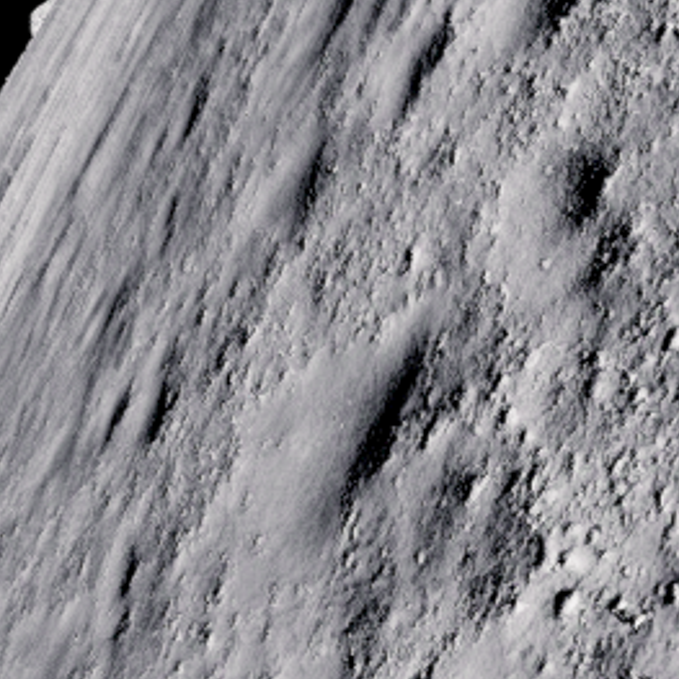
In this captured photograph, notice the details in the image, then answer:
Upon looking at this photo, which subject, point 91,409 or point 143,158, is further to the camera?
point 143,158

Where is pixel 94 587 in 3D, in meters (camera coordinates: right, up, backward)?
(-1.98, -2.01, -6.31)

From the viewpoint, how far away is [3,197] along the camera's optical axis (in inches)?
983

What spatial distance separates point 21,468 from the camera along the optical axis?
975 centimetres

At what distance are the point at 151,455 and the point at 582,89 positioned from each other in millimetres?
4121

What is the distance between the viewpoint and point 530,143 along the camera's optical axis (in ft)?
13.3

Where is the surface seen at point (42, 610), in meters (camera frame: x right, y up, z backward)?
(-2.72, -2.49, -7.10)

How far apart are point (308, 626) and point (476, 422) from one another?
1.29 metres

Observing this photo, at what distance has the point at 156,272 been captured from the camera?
8.29m

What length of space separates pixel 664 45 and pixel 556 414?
5.17 feet

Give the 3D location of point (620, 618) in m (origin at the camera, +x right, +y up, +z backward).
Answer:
(0.87, -0.88, -2.57)

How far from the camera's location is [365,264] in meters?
4.85

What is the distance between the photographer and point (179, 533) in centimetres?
541

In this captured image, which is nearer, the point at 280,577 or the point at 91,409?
the point at 280,577

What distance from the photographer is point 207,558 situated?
4.93 metres

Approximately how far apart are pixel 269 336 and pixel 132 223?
5.03 meters

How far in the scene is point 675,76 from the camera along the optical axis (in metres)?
3.47

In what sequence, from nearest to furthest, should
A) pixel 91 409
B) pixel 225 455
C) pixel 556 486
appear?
pixel 556 486 → pixel 225 455 → pixel 91 409

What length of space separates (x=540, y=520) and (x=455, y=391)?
851mm

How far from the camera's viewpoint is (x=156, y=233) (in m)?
8.87

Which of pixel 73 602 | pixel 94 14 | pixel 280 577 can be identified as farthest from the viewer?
pixel 94 14

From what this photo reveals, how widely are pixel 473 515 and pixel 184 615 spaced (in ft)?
7.89

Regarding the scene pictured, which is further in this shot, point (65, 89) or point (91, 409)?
point (65, 89)
